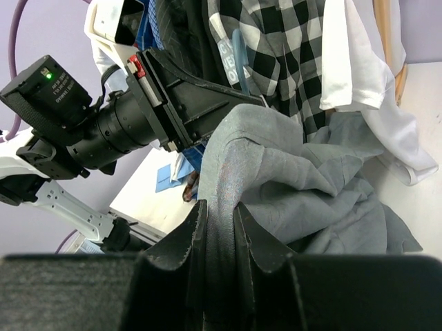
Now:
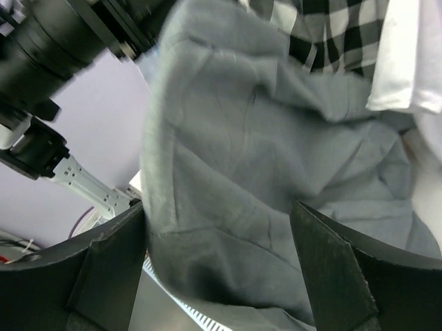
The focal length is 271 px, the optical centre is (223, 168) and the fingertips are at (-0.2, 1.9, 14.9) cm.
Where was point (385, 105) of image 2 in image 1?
[332, 104]
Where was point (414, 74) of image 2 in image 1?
[351, 77]
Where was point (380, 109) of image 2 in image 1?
[329, 107]
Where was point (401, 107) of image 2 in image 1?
[346, 103]
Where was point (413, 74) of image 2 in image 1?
[351, 77]
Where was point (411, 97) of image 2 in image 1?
[352, 95]
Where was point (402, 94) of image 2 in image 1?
[345, 93]
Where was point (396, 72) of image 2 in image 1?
[337, 76]
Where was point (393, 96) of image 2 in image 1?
[337, 95]
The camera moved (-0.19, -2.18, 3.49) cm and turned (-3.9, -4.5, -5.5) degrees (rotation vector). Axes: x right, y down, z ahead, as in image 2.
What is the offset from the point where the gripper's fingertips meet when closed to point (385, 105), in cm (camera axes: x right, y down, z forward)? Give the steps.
Same point in image 1: (332, 104)
Lens distortion: small
Without the rotation = (332, 104) rotated by (3.9, 4.5, 5.5) degrees = (367, 94)
Shift in x = 367 - 385 = -18 px
Pixels from centre = 367 - 223 = 144 px
Depth = (focal length * move right - pixels from centre * move ahead) / shift = (271 * (-0.19) - 144 * 3.49) / (-18) = (-51.49 - 502.56) / (-18) = -554.05 / (-18) = 30.8 cm
Right of the camera = (x - centre x) * depth / focal length = (385 - 223) * 30.8 / 271 = 18.4 cm
Down from the camera = (y - centre y) * depth / focal length = (105 - 168) * 30.8 / 271 = -7.2 cm
Offset = (right, down, depth) - fingertips = (18.4, -7.2, 30.8) - (-0.2, 1.9, 14.9) = (18.6, -9.1, 15.9) cm
Would closing now pinch that exact spot? no
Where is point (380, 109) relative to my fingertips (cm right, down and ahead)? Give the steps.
Same point in image 1: (329, 107)
Lens distortion: small
Without the rotation = (329, 107) rotated by (3.9, 4.5, 5.5) degrees = (363, 97)
Shift in x = 363 - 380 = -17 px
Pixels from centre = 363 - 223 = 140 px
Depth = (focal length * move right - pixels from centre * move ahead) / shift = (271 * (-0.19) - 140 * 3.49) / (-17) = (-51.49 - 488.6) / (-17) = -540.09 / (-17) = 31.8 cm
Right of the camera: about 18.6 cm
Down from the camera: about -7.0 cm
Offset = (right, down, depth) - fingertips = (18.6, -7.0, 31.8) - (-0.2, 1.9, 14.9) = (18.8, -8.9, 16.9) cm
Would closing now pinch that exact spot? no
